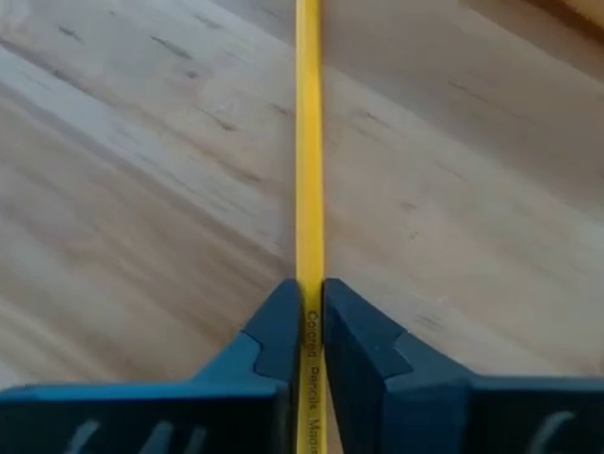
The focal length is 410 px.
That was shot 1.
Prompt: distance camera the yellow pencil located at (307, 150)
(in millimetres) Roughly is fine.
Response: Roughly 113mm.

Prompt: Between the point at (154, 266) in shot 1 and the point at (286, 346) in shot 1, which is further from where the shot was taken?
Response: The point at (154, 266) in shot 1.

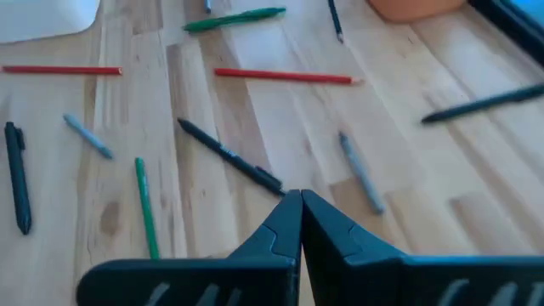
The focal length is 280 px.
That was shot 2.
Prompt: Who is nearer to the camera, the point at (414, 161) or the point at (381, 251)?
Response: The point at (381, 251).

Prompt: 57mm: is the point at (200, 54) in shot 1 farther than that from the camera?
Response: Yes.

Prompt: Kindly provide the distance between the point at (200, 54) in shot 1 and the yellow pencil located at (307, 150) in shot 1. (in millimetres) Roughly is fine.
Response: Roughly 44mm.

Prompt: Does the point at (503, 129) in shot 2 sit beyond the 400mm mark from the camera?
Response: No.

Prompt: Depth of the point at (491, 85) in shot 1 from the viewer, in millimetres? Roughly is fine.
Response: Roughly 128mm.

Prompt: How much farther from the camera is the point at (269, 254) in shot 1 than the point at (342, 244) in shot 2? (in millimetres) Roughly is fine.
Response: 46mm.

